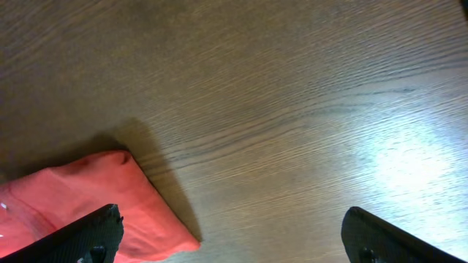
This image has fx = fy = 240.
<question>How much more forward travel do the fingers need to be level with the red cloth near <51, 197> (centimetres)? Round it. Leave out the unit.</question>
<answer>15</answer>
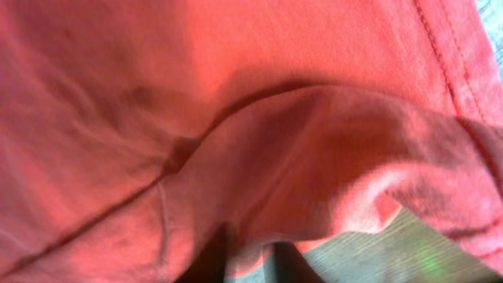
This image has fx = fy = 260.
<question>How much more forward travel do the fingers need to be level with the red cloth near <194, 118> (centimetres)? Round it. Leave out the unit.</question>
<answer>5</answer>
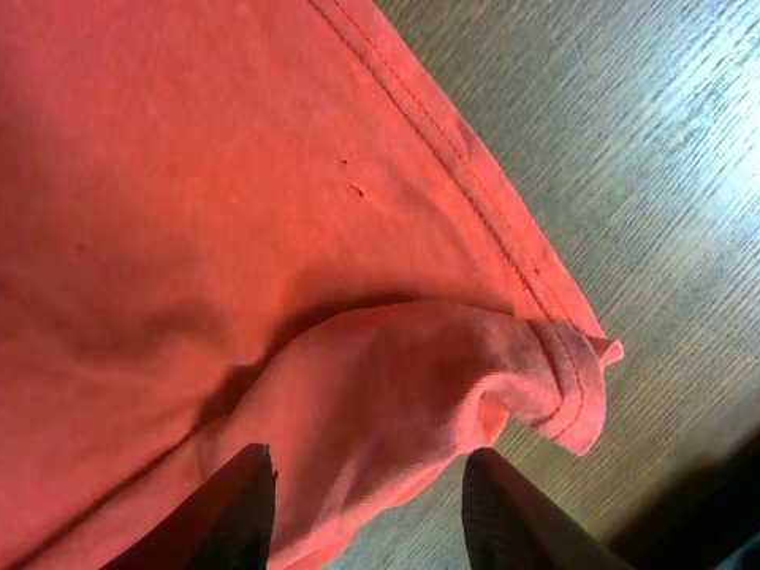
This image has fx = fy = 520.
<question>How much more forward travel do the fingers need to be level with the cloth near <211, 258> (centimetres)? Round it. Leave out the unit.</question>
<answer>11</answer>
